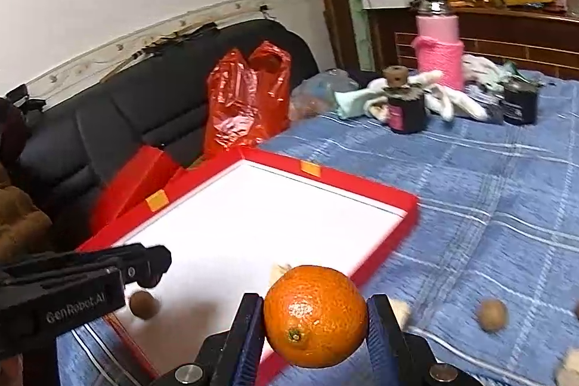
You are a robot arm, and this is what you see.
If the camera photo were rotated 360 degrees, which side of the pink bottle at (437, 45) would the orange at (314, 311) appear on: left or right?
=> left
For a grab at the centre of this view, which way would the grab be too far relative to the pink bottle at (437, 45), right or left?
=> left
Tearing strips off a print of this image starting at its bottom, which of the pink bottle at (437, 45) or the orange at (314, 311) is torn away first?
=> the orange
